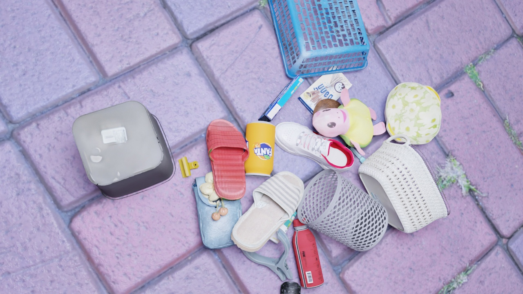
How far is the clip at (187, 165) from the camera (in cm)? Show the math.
Edges: (184, 156), (190, 175)
Actual span across the line of sight: about 5.2 cm
Span in pixels = sqrt((190 - 184)^2 + (175 - 156)^2) = 20 px
Focal length: about 370 px
Distance = focal length * actual span / span in pixels = 370 * 5.2 / 20 = 96.2 cm
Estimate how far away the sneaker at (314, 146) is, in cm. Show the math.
Edges: (275, 129), (352, 164)
Actual span across the line of sight: about 23.0 cm
Span in pixels = sqrt((352 - 275)^2 + (164 - 129)^2) = 85 px
Distance = focal length * actual span / span in pixels = 370 * 23.0 / 85 = 100.1 cm
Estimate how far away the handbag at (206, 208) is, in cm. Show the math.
Edges: (204, 176), (216, 248)
Actual span across the line of sight: about 18.3 cm
Span in pixels = sqrt((216 - 204)^2 + (248 - 176)^2) = 73 px
Distance = focal length * actual span / span in pixels = 370 * 18.3 / 73 = 92.8 cm
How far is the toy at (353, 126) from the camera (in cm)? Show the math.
Edges: (319, 101), (370, 141)
Actual span across the line of sight: about 17.7 cm
Span in pixels = sqrt((370 - 319)^2 + (141 - 101)^2) = 65 px
Distance = focal length * actual span / span in pixels = 370 * 17.7 / 65 = 100.8 cm
